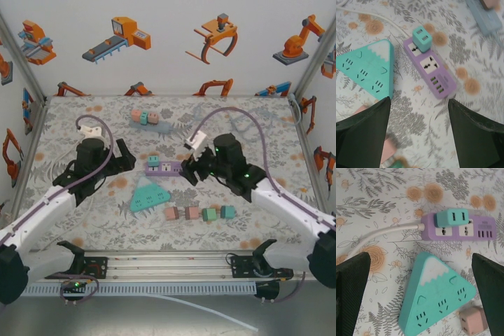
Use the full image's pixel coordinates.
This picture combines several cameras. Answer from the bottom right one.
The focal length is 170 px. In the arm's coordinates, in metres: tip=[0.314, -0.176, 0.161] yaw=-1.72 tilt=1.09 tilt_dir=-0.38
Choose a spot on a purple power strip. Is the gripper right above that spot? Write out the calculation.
Purple power strip: at (471, 229)
Spot straight below the gripper: (386, 259)
Error right in the image ≈ 0.156 m
Error up in the image ≈ 0.059 m
Image right, in the arm's axes = (cos(yaw), sin(yaw)) = (cos(-1.72), sin(-1.72)) = (-0.149, -0.989)
Image up, in the arm's axes = (-sin(yaw), cos(yaw)) = (0.989, -0.149)
Move = error right * image right + error up * image up = 0.156 * (-0.149, -0.989) + 0.059 * (0.989, -0.149) = (0.035, -0.163) m
New position = tip + move = (0.314, -0.176) + (0.035, -0.163) = (0.349, -0.339) m
Length of the move = sqrt(0.035^2 + (-0.163)^2) = 0.167 m
Lined up (within 0.02 m)? 0.167 >= 0.02, so no
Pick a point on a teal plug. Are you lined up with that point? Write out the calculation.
Teal plug: at (452, 217)
Spot straight below the gripper: (386, 259)
Error right in the image ≈ 0.083 m
Error up in the image ≈ 0.062 m
Image right, in the arm's axes = (cos(yaw), sin(yaw)) = (cos(-1.72), sin(-1.72)) = (-0.149, -0.989)
Image up, in the arm's axes = (-sin(yaw), cos(yaw)) = (0.989, -0.149)
Move = error right * image right + error up * image up = 0.083 * (-0.149, -0.989) + 0.062 * (0.989, -0.149) = (0.049, -0.091) m
New position = tip + move = (0.314, -0.176) + (0.049, -0.091) = (0.363, -0.267) m
Length of the move = sqrt(0.049^2 + (-0.091)^2) = 0.103 m
Lined up (within 0.02 m)? 0.103 >= 0.02, so no
